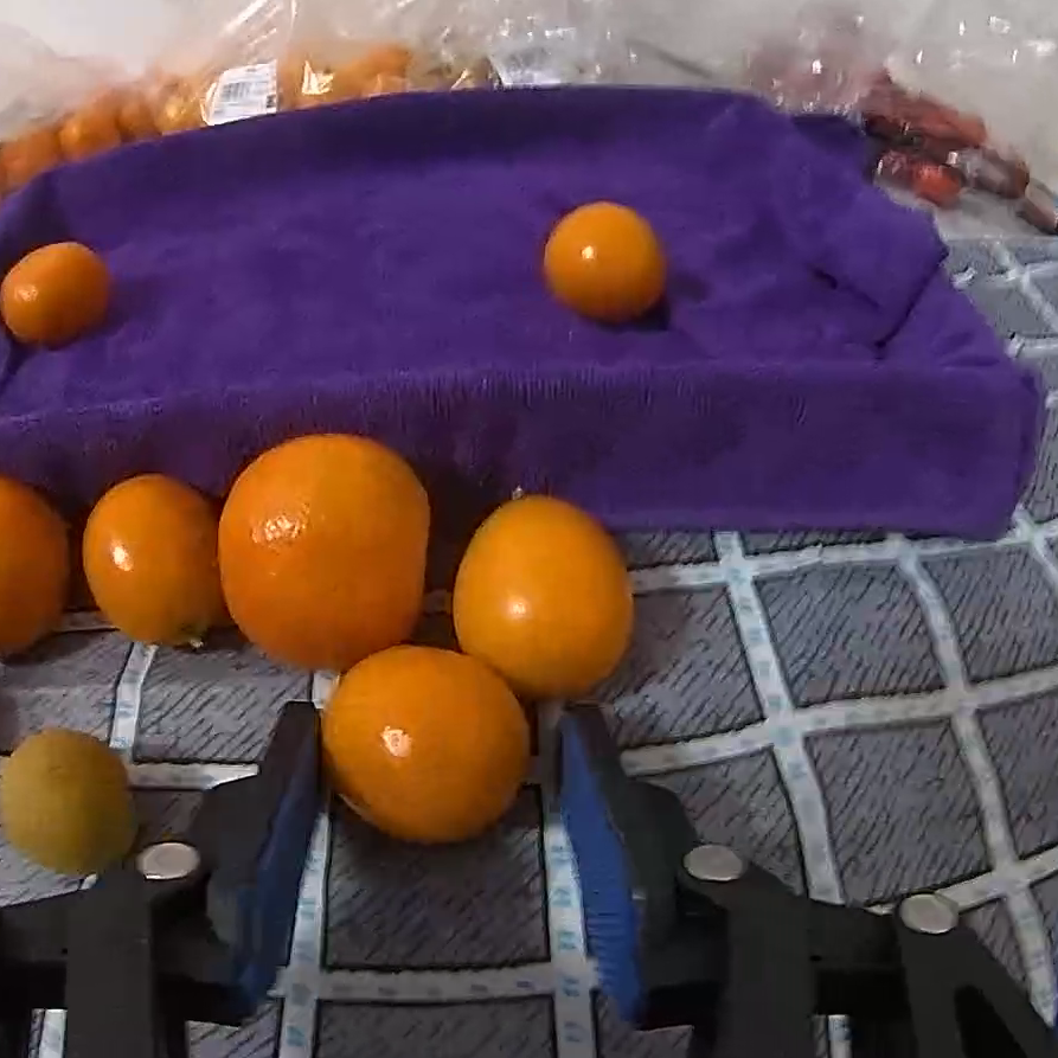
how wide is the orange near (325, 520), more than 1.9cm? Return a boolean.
True
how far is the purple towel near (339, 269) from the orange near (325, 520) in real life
14.3cm
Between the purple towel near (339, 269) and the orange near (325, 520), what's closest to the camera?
The orange
